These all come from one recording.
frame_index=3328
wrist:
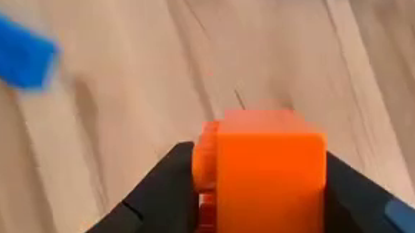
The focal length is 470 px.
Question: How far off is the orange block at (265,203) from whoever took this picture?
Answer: 8.1 cm

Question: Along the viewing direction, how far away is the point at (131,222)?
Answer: 6.9 cm

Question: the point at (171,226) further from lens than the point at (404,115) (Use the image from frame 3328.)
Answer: no

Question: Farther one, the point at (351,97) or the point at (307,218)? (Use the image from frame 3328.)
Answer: the point at (351,97)

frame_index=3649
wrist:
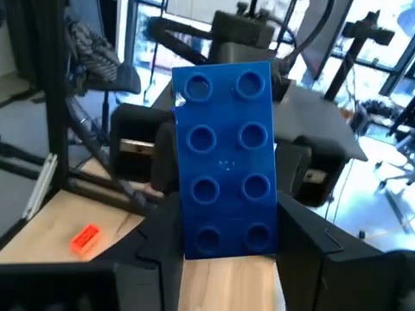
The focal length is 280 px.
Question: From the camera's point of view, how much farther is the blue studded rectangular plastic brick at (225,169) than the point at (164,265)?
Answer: 2.6 cm

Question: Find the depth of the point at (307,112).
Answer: 116.7 cm

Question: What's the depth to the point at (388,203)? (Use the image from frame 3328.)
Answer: 7.6 cm

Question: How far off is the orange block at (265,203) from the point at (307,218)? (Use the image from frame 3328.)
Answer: 0.8 cm

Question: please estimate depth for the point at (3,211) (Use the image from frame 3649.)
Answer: 160.1 cm

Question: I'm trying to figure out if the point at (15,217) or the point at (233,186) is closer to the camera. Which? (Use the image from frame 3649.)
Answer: the point at (233,186)

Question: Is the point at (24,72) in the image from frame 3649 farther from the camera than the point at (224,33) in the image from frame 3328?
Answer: yes

